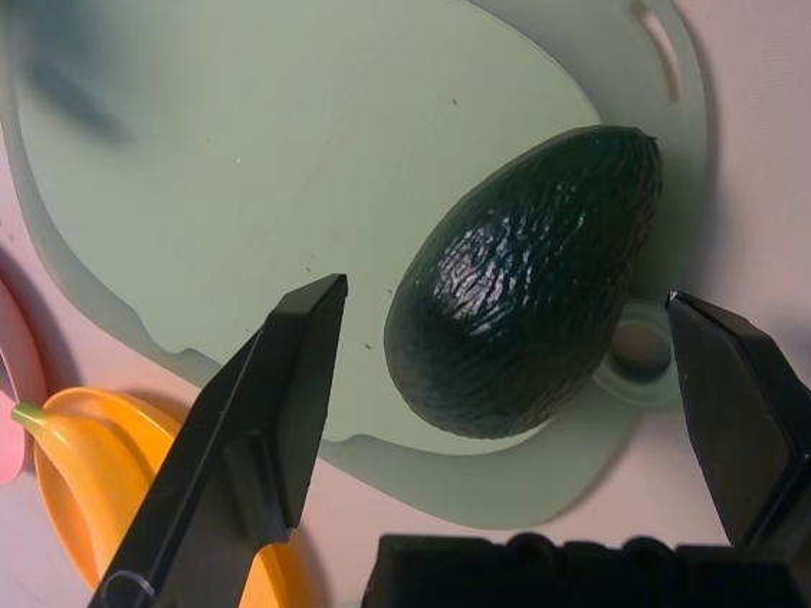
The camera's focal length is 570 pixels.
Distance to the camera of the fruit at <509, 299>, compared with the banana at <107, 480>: closer.
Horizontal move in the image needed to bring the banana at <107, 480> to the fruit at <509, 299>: right.
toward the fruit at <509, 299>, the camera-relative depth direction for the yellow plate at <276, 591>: closer
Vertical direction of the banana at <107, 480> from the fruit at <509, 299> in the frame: down
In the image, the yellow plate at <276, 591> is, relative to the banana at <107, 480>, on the right.
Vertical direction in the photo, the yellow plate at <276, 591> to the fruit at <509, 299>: up.
